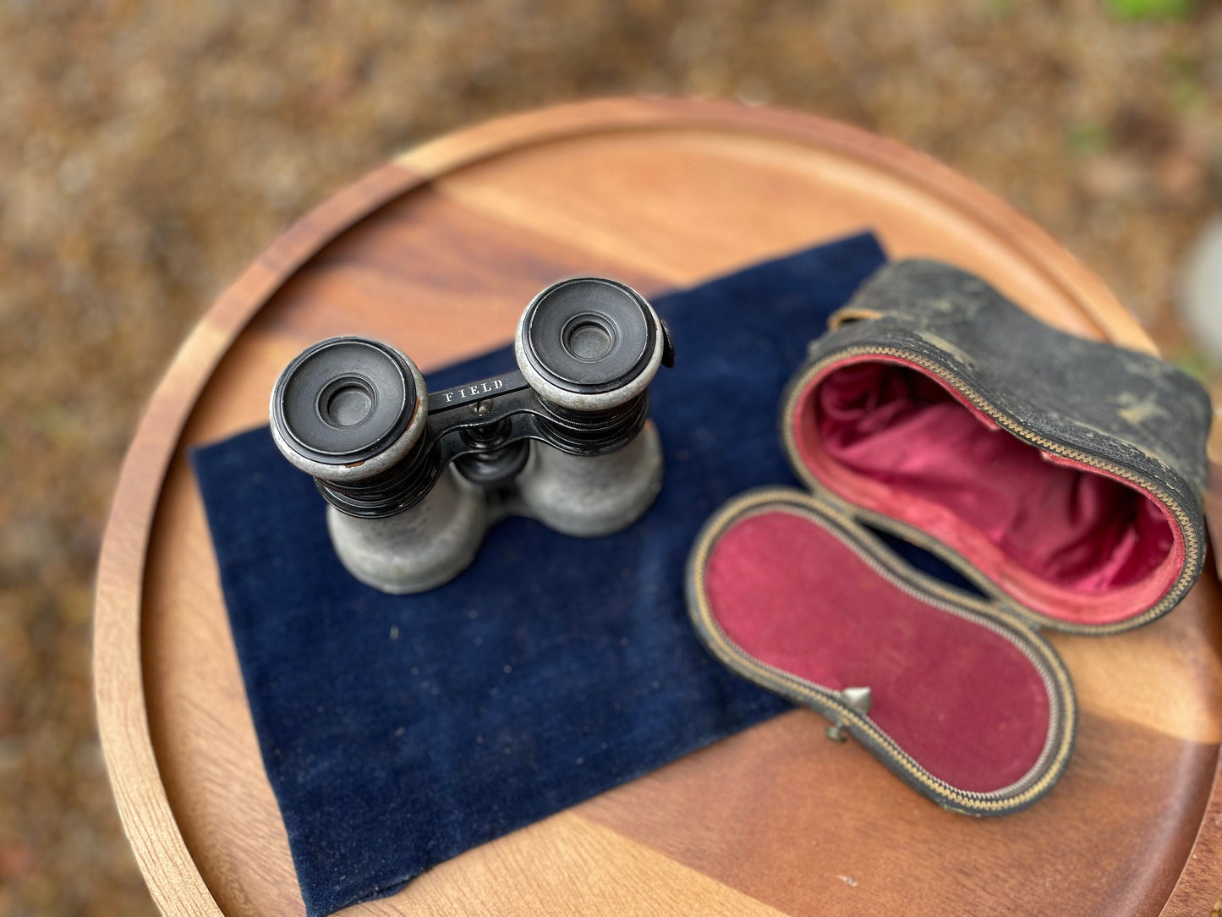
Input: how wide would u say the leather case at (971, 496) is
Roughly is fine.
Output: 5 inches
Input: What's the range from the camera to the binoculars at (479, 436)? Roughly is fine.
Output: 12 inches
Input: Depth estimate for the leather case at (971, 496), please. Roughly is fine.
Output: 13 inches
Input: How far is the leather case at (971, 496) away from the binoculars at (479, 436)? Roughly is fine.
Output: 6 inches
